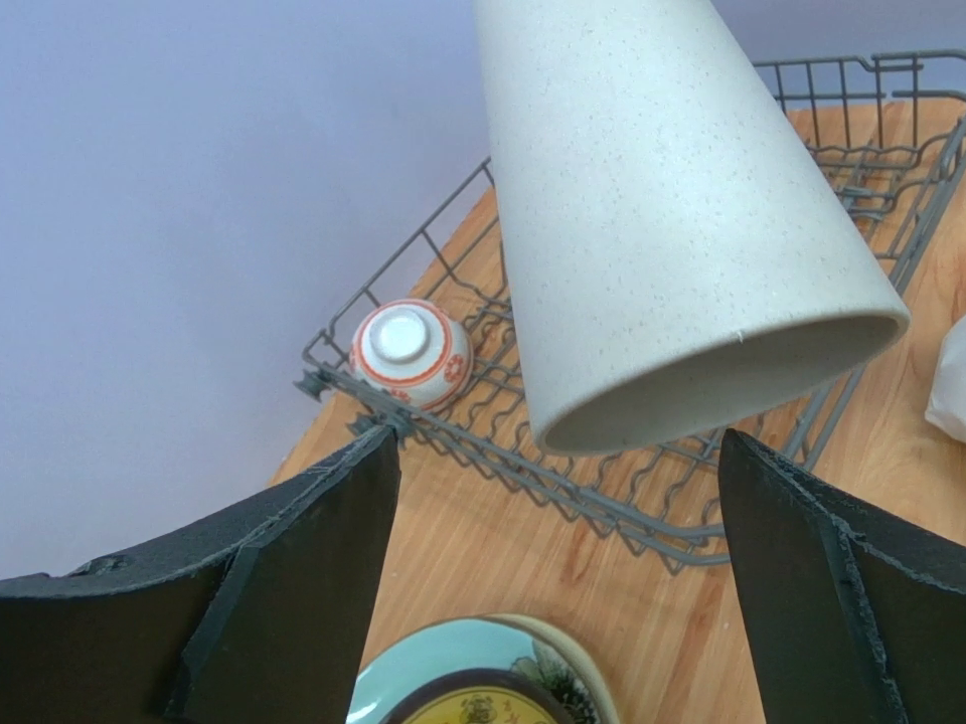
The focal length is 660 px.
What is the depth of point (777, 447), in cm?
44.9
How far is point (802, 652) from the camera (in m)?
0.097
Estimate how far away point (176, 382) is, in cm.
54.7
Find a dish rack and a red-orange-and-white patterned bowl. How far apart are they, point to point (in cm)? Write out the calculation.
Dish rack: at (890, 127), depth: about 61.0 cm
Red-orange-and-white patterned bowl: at (412, 345), depth: about 55.4 cm
Offset in the image plane: about 48.2 cm
Depth offset = 61.0 - 55.4 = 5.6 cm
Total distance = sqrt(offset in the image plane^2 + depth offset^2) = sqrt(48.2^2 + 5.6^2) = 48.5 cm
